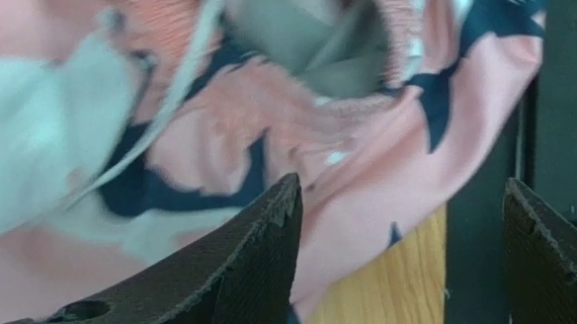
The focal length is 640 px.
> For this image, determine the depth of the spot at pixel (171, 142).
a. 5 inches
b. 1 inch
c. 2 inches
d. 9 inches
d. 9 inches
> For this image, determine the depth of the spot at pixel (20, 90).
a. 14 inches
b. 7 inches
b. 7 inches
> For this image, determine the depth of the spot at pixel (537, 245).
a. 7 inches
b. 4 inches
b. 4 inches
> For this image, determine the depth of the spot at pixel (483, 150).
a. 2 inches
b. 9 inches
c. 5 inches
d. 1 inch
b. 9 inches
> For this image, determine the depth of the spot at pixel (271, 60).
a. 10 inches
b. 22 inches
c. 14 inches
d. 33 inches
a. 10 inches
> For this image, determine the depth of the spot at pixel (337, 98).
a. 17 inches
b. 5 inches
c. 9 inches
c. 9 inches
